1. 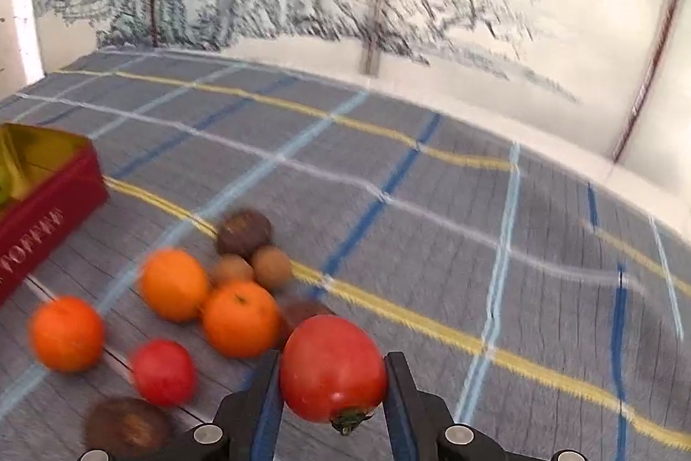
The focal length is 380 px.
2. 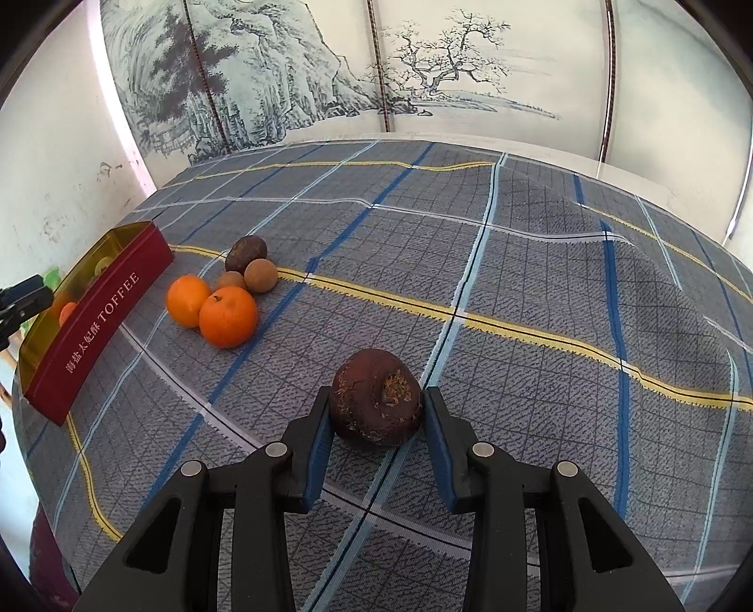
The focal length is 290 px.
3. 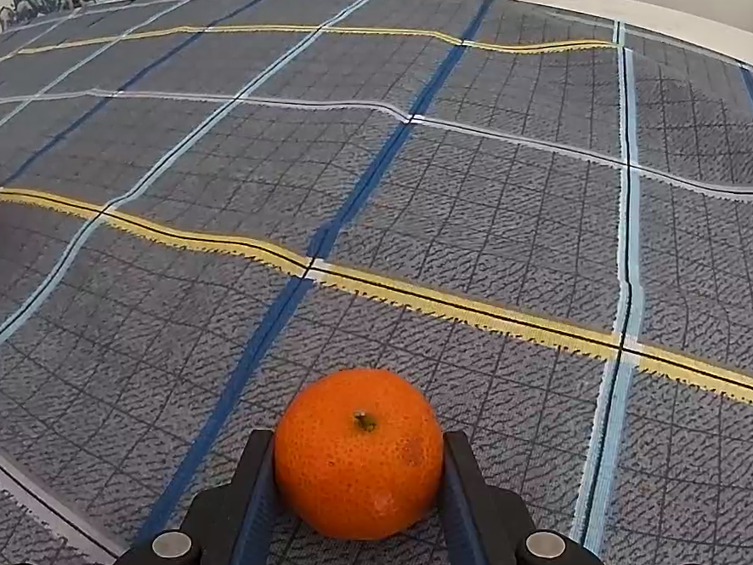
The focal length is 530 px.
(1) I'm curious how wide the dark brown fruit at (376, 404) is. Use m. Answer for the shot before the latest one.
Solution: 0.04
